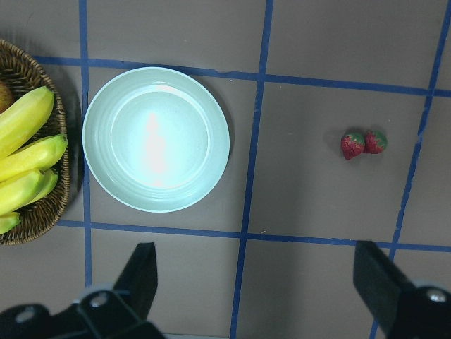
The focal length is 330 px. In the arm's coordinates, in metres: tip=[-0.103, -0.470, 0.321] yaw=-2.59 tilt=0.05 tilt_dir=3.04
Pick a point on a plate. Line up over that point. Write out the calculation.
Plate: at (156, 137)
Spot straight below the gripper: (235, 142)
Gap right in the picture ≈ -0.110 m
Gap up in the picture ≈ 0.012 m
Picture right, in the arm's axes = (cos(yaw), sin(yaw)) = (cos(-2.59), sin(-2.59)) = (-0.852, -0.524)
Picture up, in the arm's axes = (-sin(yaw), cos(yaw)) = (0.524, -0.852)
Move = gap right × picture right + gap up × picture up = -0.110 × (-0.852, -0.524) + 0.012 × (0.524, -0.852) = (0.100, 0.047) m
Goal = tip + move = (-0.103, -0.470) + (0.100, 0.047) = (-0.003, -0.423) m
Distance to move = √(0.100² + 0.047²) = 0.110 m
Lined up before the move (within 0.02 m)? 0.110 ≥ 0.02, so no
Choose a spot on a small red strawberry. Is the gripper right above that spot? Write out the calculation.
Small red strawberry: at (353, 141)
Spot straight below the gripper: (235, 142)
Gap right in the picture ≈ 0.161 m
Gap up in the picture ≈ 0.002 m
Picture right, in the arm's axes = (cos(yaw), sin(yaw)) = (cos(-2.59), sin(-2.59)) = (-0.852, -0.524)
Picture up, in the arm's axes = (-sin(yaw), cos(yaw)) = (0.524, -0.852)
Move = gap right × picture right + gap up × picture up = 0.161 × (-0.852, -0.524) + 0.002 × (0.524, -0.852) = (-0.136, -0.086) m
Goal = tip + move = (-0.103, -0.470) + (-0.136, -0.086) = (-0.239, -0.556) m
Distance to move = √((-0.136)² + (-0.086)²) = 0.161 m
Lined up (within 0.02 m)? 0.161 ≥ 0.02, so no
